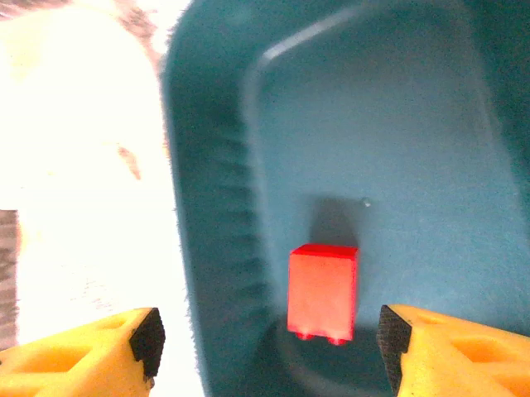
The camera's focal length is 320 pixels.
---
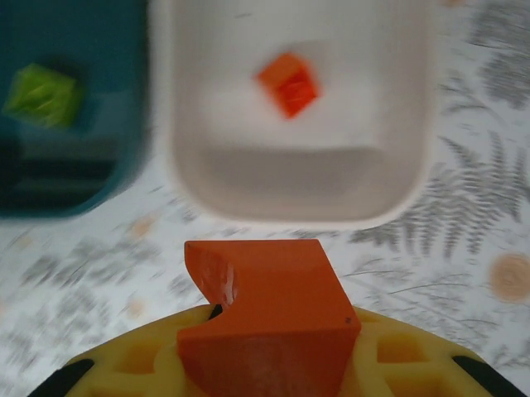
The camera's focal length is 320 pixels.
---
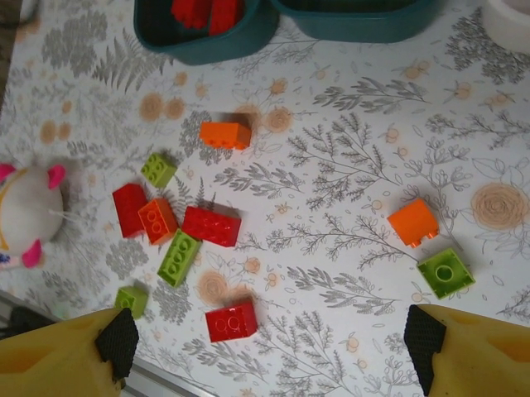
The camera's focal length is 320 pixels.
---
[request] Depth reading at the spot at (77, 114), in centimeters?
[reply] Approx. 49.1 cm
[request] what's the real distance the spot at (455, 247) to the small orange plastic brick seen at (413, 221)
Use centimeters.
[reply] Approx. 4.9 cm
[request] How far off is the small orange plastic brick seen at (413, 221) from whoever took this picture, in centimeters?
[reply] Approx. 26.8 cm
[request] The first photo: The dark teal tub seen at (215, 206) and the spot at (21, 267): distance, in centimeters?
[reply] Approx. 36.5 cm
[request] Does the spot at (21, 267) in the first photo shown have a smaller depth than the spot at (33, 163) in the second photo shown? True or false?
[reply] False
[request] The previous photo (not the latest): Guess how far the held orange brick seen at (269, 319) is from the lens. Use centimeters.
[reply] Approx. 6.3 cm
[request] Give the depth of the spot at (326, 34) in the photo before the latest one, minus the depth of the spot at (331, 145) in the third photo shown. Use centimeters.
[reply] -8.0 cm
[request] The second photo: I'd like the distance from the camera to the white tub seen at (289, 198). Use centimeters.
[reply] Approx. 25.1 cm
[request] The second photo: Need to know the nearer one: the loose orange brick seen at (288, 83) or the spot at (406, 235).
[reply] The loose orange brick seen at (288, 83)
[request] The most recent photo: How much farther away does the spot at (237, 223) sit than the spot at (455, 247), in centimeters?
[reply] Approx. 7.7 cm
